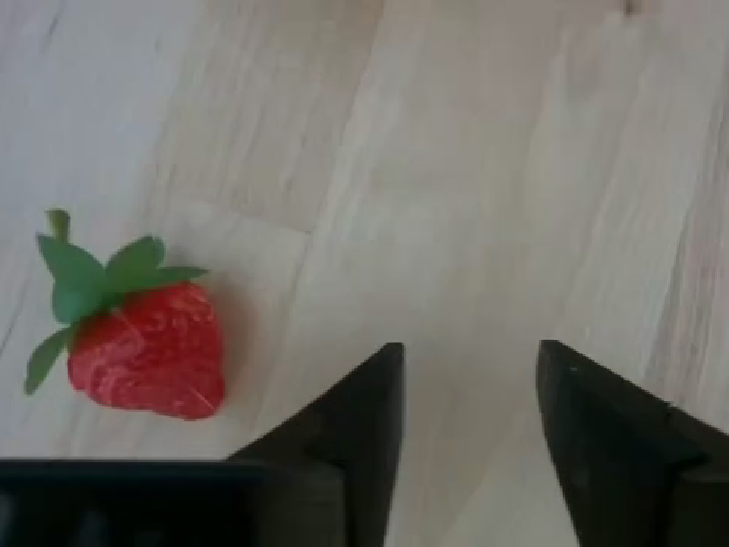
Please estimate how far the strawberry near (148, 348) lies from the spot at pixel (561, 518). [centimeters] 10.4 cm.
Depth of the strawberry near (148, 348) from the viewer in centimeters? 10.6 cm.
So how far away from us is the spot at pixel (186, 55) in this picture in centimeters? 13.1 cm.
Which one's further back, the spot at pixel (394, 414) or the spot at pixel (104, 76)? The spot at pixel (104, 76).
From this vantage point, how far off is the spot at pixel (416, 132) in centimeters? 12.5 cm.
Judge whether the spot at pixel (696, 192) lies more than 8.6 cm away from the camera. Yep.
